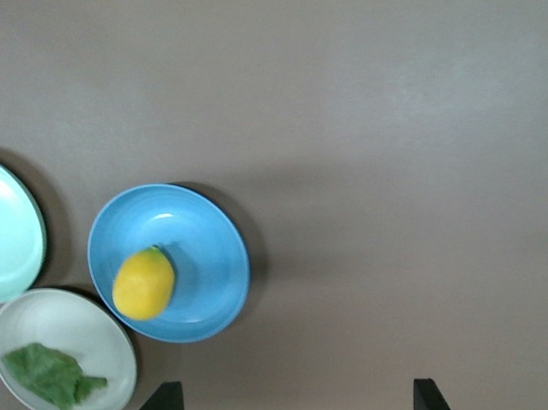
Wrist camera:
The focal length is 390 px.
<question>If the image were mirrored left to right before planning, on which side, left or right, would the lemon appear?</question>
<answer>right</answer>
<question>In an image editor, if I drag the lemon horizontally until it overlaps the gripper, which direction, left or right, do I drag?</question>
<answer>right</answer>
